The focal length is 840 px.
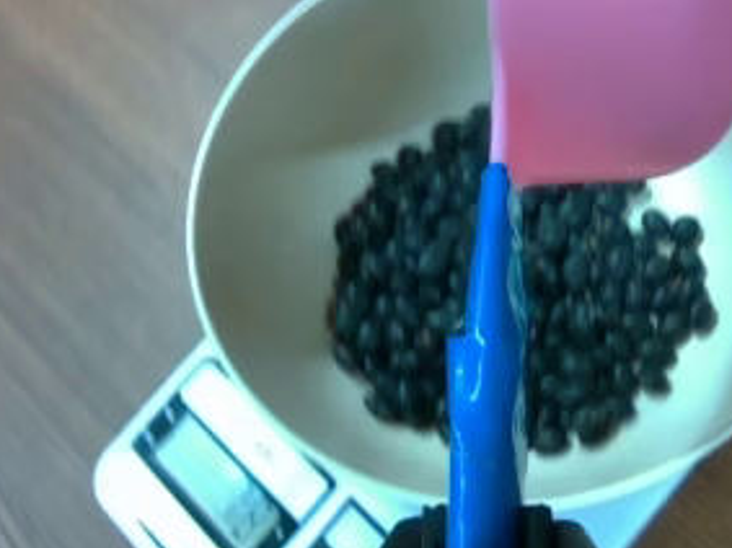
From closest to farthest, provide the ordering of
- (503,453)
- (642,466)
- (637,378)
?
(503,453) → (642,466) → (637,378)

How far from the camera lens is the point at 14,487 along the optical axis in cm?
33.1

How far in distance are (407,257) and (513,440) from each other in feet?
0.60

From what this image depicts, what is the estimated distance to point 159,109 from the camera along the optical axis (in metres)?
0.38

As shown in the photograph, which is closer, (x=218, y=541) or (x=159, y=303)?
(x=218, y=541)

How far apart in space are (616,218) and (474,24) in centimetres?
7.7

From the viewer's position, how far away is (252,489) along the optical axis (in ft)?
0.93

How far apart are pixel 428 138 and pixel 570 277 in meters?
0.07

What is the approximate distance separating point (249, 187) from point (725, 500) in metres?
0.18

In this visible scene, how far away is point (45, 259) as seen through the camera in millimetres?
368

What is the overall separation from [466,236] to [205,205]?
0.08 m

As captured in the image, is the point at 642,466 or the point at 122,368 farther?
the point at 122,368

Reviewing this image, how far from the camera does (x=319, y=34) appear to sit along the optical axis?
9.94 inches

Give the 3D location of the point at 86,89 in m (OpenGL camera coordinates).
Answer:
(-0.124, 0.084, -0.400)

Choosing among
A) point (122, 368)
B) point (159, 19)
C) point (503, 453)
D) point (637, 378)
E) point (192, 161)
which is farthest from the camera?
point (159, 19)

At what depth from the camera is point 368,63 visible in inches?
10.45

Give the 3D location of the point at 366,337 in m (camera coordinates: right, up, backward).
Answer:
(0.001, -0.019, -0.257)

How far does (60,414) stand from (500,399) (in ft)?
0.95

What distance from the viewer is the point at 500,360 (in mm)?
82

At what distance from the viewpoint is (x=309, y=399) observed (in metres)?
0.23

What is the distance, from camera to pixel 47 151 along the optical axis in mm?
391

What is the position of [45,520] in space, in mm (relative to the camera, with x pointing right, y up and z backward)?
(-113, -88, -322)

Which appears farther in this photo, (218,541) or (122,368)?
(122,368)
